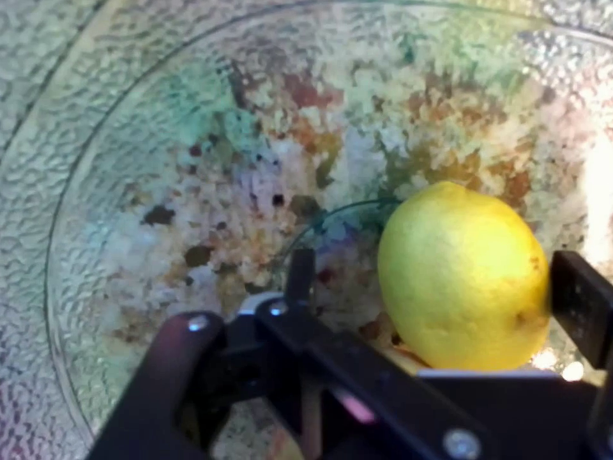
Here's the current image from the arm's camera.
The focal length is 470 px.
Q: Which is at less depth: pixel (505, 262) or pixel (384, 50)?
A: Pixel (505, 262)
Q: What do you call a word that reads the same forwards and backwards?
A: A word that reads the same in both directions is called a palindrome.
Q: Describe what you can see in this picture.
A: A yellow lemon sits on a clear, textured glass-like surface with mottled white, brown and green patches, with black gripper parts along the bottom and right.
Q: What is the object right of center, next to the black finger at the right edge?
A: A yellow lemon
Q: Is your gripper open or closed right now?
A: My gripper is open, with its fingers spread apart.
